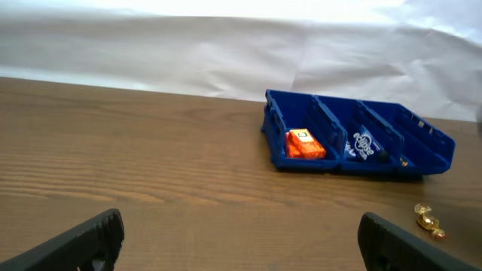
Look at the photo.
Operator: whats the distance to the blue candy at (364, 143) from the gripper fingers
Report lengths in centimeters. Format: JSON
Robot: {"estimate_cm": 39.2}
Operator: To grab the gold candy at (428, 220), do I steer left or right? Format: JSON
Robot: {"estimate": "right"}
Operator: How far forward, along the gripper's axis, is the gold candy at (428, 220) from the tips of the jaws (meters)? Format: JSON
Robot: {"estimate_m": 0.186}
